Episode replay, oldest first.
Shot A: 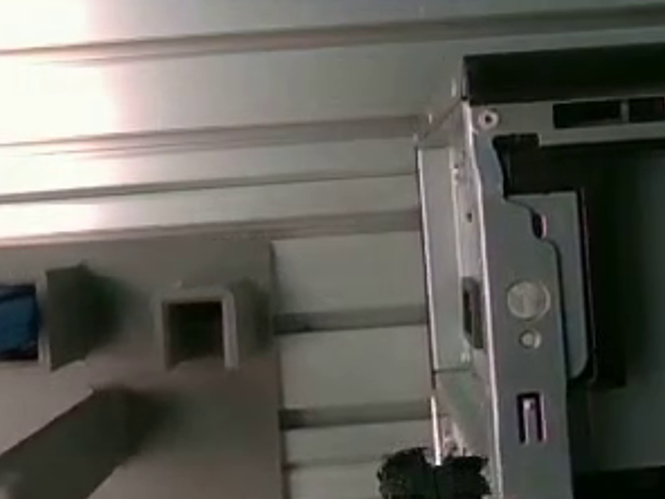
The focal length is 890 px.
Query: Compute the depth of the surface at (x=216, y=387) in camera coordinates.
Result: 37.4 centimeters
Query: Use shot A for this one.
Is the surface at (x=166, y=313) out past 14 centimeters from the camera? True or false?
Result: true
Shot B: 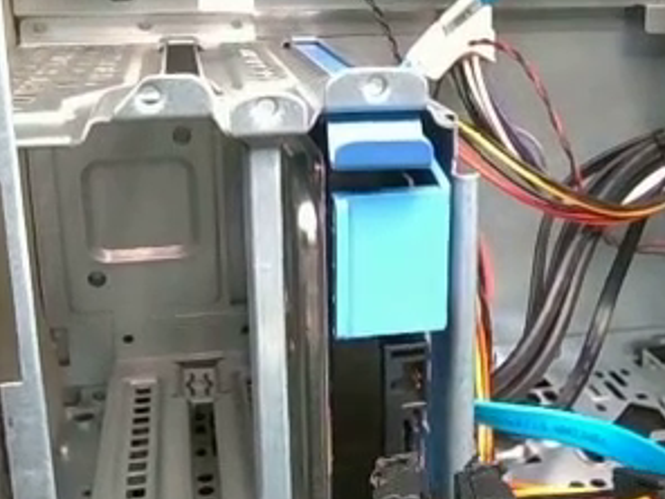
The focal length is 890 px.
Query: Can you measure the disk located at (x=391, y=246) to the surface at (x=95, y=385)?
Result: 19.9 centimeters
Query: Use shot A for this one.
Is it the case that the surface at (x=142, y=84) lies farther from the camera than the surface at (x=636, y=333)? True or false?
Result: true
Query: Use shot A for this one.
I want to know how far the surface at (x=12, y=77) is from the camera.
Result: 37.5 centimeters
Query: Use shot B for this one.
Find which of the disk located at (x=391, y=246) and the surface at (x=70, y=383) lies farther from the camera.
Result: the surface at (x=70, y=383)
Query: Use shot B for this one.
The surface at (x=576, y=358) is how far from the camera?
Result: 34.7 centimeters
